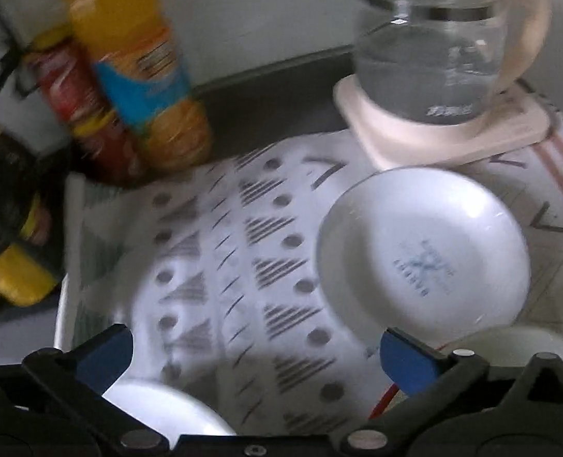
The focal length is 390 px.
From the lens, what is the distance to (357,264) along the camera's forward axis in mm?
316

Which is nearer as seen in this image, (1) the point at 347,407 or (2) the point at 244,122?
(1) the point at 347,407

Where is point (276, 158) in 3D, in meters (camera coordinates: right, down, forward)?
(-0.005, -0.073, 0.399)

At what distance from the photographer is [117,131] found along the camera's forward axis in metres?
0.378

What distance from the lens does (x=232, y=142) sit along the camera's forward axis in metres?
0.425

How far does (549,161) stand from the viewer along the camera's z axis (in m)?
0.350

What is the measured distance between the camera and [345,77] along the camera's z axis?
43.5 centimetres

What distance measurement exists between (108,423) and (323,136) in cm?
38.1

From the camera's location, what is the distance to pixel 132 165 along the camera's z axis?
0.415 metres

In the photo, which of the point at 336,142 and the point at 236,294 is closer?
the point at 236,294

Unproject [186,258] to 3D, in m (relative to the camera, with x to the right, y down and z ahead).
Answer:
(-0.090, 0.028, 0.354)

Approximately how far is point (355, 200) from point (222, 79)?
23.0 cm

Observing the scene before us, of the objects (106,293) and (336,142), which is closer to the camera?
(106,293)

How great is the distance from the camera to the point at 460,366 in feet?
0.271

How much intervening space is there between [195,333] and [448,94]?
29.8cm

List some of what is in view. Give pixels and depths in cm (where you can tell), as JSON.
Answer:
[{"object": "orange juice bottle", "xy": [135, 50], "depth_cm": 29.0}, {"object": "glass kettle", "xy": [440, 50]}, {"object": "small white dish", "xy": [423, 252], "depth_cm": 31.7}]

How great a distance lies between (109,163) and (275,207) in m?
0.194

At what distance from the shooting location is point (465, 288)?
29.3 cm
